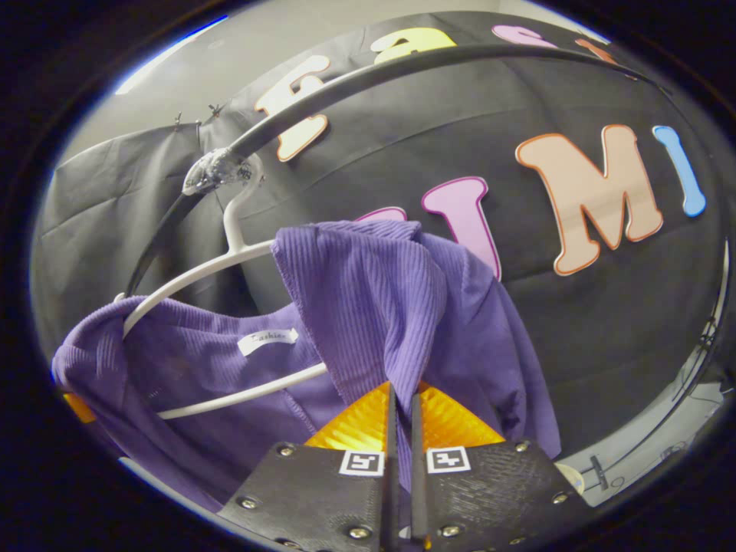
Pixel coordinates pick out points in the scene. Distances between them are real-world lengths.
Checking: how far is the spot at pixel (477, 228) from the spot at pixel (508, 252)?

8.0 centimeters

Give me the range from the camera to the spot at pixel (459, 146).

37.4 centimeters

Please verify whether the lens is less than 30 centimeters from the spot at pixel (477, 228). (yes/no)

No

Tell me how far it is between the spot at pixel (454, 393) and the spot at pixel (444, 371).

2.1 centimeters

Need depth of the spot at pixel (364, 432) from the camera.

8.9 centimeters

I want to know how far the spot at pixel (444, 371) is from the camera.

15.2 centimeters

How much is the distance from the spot at pixel (595, 205) to the spot at pixel (459, 146)?

29.5 centimeters

Tell me if the spot at pixel (595, 205) is nearer to the camera than 20 centimeters. (yes/no)

No

